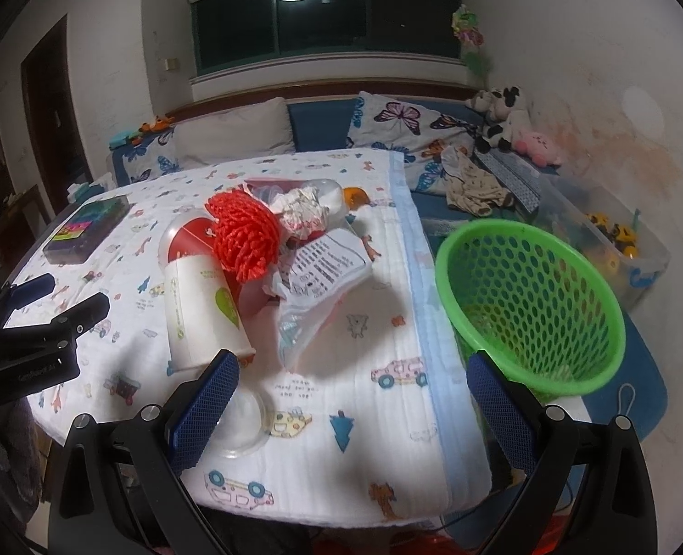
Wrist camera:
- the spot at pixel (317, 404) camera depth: 21cm
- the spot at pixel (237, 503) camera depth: 14cm
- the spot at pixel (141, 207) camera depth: 52cm
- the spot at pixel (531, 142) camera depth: 88cm
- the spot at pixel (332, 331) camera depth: 26cm
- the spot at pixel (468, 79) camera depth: 152cm
